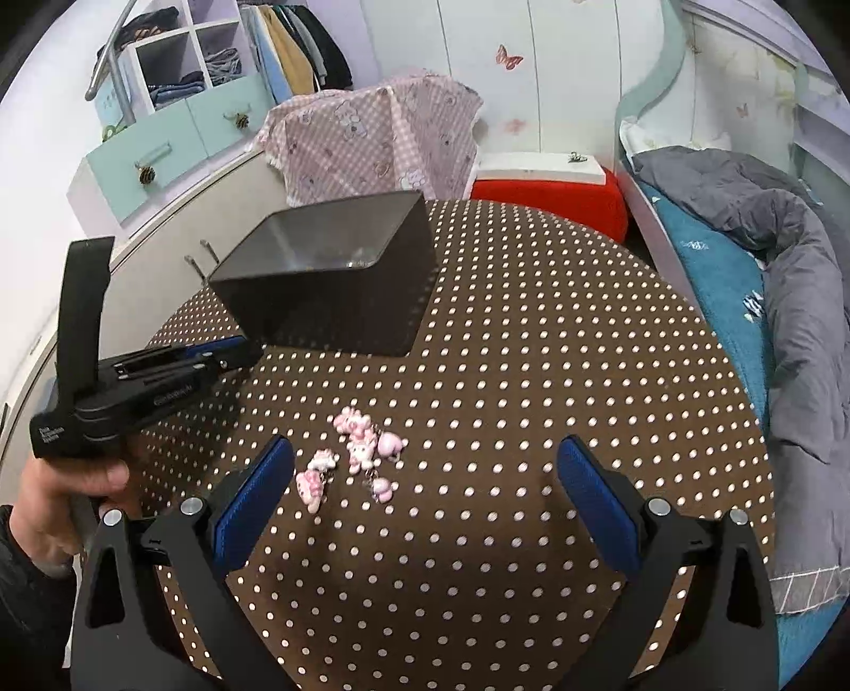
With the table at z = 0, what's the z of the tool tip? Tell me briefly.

The tool tip's height over the table is 0.031 m.

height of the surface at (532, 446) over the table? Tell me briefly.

Measured up from the table, the surface at (532, 446) is at 0.000 m.

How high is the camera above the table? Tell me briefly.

The camera is 0.150 m above the table.

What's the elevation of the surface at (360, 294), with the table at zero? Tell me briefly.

The surface at (360, 294) is 0.053 m above the table.

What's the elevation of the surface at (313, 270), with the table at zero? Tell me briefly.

The surface at (313, 270) is 0.067 m above the table.

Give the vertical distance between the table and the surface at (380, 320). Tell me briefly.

The surface at (380, 320) is 0.031 m above the table.

